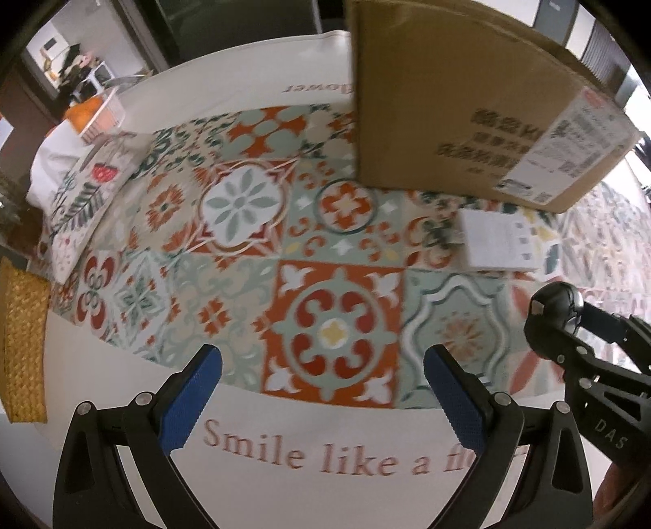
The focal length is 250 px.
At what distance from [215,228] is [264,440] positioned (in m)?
0.176

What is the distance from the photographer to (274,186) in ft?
0.682

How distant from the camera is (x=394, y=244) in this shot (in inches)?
7.21

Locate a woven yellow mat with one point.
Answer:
(25, 346)

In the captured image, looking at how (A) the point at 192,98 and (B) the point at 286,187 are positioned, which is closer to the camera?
(B) the point at 286,187

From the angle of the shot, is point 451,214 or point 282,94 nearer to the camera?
point 451,214

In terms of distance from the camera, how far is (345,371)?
16.1cm

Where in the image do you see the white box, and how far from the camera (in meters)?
(499, 241), 0.158 meters

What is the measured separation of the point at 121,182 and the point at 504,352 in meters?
0.447

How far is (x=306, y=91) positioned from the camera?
9.84 inches

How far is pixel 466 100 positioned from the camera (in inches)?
3.75

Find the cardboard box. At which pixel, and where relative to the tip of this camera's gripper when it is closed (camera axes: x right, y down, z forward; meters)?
(468, 109), offset (0.083, -0.130, -0.030)

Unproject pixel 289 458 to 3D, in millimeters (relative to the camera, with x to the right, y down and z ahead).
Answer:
(-24, 132, 145)

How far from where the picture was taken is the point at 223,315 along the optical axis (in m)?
0.179

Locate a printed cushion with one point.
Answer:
(89,191)

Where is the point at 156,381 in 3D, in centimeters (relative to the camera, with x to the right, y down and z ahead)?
(-14.5, 9.1, 16.8)

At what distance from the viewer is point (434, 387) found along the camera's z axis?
0.095 meters

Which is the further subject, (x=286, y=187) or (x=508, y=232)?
(x=286, y=187)

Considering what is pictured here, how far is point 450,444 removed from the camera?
0.447 ft

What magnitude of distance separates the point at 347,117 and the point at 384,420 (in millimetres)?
281

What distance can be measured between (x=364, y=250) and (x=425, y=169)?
77mm
